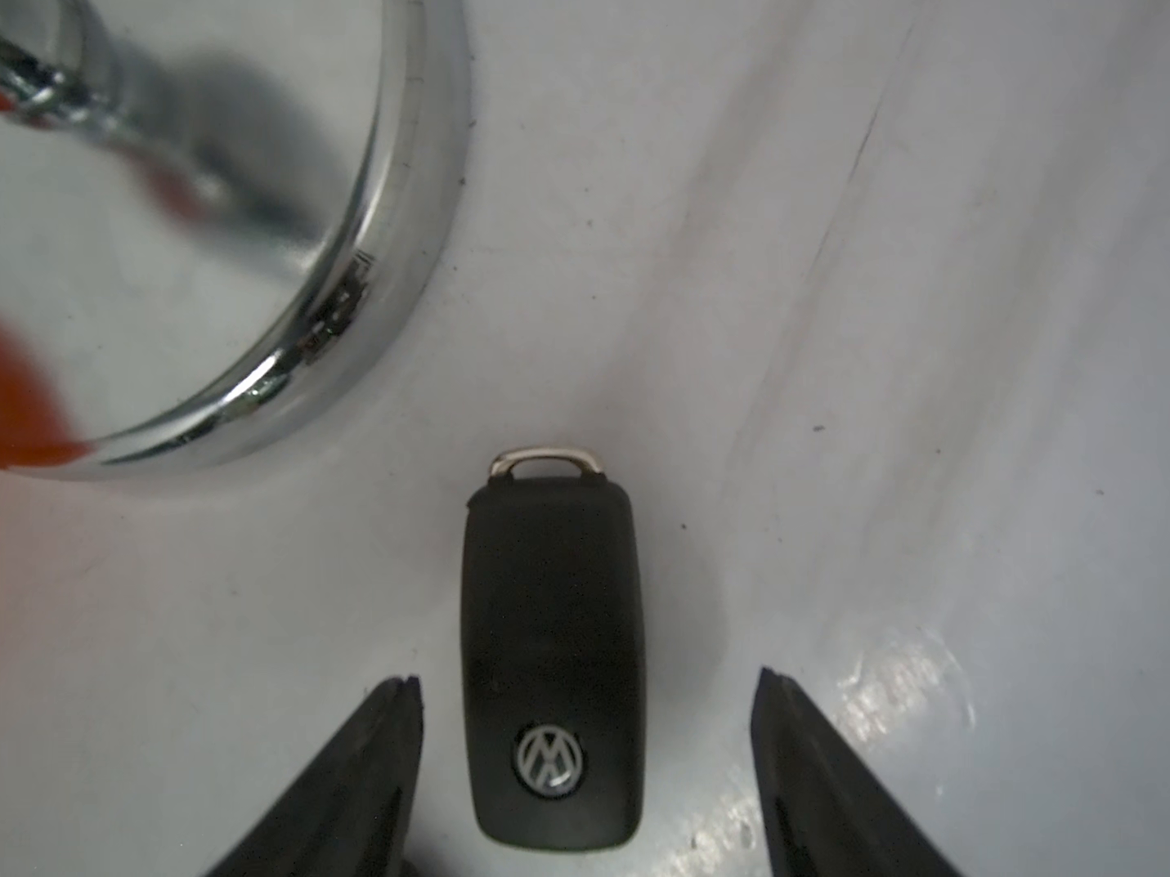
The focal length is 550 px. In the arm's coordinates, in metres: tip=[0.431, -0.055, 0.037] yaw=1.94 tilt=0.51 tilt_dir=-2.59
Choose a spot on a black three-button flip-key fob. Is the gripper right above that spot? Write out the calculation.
Black three-button flip-key fob: at (550, 576)
Going straight down, the gripper lands at: (589, 706)
Gap right in the picture ≈ -0.007 m
Gap up in the picture ≈ 0.020 m
Picture right, in the arm's axes = (cos(yaw), sin(yaw)) = (cos(1.94), sin(1.94)) = (-0.361, 0.933)
Picture up, in the arm's axes = (-sin(yaw), cos(yaw)) = (-0.933, -0.361)
Move = gap right × picture right + gap up × picture up = -0.007 × (-0.361, 0.933) + 0.020 × (-0.933, -0.361) = (-0.016, -0.014) m
New position = tip + move = (0.431, -0.055) + (-0.016, -0.014) = (0.415, -0.069) m
Length of the move = √((-0.016)² + (-0.014)²) = 0.021 m
Lined up (within 0.02 m)? 0.021 ≥ 0.02, so no
